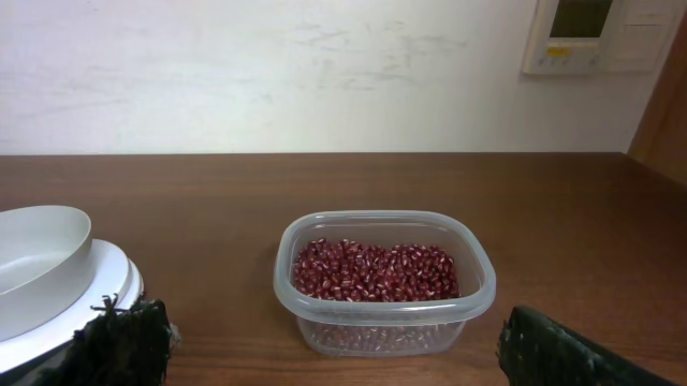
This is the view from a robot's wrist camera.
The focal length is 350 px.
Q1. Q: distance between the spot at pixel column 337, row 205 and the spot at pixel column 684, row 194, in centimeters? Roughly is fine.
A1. The distance is about 52 cm.

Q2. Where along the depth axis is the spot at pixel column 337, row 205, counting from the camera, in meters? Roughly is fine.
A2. It's roughly 0.48 m from the lens.

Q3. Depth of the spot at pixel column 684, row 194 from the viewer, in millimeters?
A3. Approximately 512 mm.

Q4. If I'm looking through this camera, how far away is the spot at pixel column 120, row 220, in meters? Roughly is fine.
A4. About 0.44 m from the camera.

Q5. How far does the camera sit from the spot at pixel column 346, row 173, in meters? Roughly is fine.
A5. Roughly 0.56 m.

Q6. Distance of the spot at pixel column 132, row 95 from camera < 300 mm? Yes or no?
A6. No

